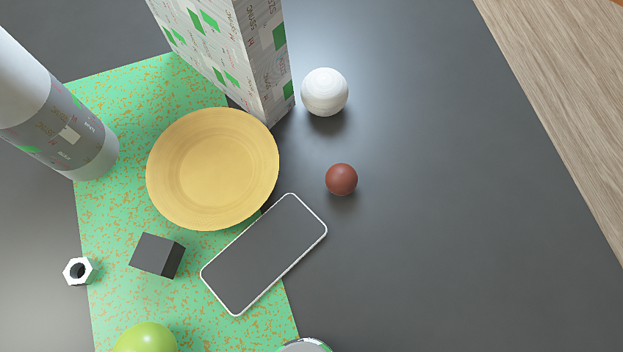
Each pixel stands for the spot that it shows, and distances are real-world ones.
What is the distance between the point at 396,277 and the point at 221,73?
34.8 cm

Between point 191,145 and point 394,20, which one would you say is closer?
point 191,145

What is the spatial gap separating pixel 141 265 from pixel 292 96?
29.2 cm

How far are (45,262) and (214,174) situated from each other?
243 mm

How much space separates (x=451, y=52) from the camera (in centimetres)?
62.3

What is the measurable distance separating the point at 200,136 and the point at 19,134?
0.688 feet

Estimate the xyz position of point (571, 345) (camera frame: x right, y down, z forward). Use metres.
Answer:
(0.298, 0.195, 0.470)

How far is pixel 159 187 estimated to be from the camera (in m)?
0.540

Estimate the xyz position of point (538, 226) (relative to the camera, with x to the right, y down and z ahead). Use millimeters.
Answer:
(290, 64, 521)

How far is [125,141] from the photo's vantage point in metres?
0.587

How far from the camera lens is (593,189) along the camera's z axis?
1310 millimetres

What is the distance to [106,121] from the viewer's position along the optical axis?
0.600 meters

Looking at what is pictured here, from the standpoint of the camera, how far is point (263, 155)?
1.825ft

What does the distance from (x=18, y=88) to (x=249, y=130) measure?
0.263m

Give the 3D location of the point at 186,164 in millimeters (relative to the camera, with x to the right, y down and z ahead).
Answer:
(-173, -16, 565)

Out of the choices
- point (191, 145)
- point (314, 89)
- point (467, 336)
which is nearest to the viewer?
point (467, 336)

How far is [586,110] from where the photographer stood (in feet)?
4.639

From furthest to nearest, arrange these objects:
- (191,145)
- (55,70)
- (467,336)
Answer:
(55,70), (191,145), (467,336)

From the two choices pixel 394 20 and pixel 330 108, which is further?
pixel 394 20

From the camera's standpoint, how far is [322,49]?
635 mm

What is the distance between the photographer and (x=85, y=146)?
0.510 meters

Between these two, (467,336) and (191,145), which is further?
(191,145)

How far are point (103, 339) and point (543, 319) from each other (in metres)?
0.523
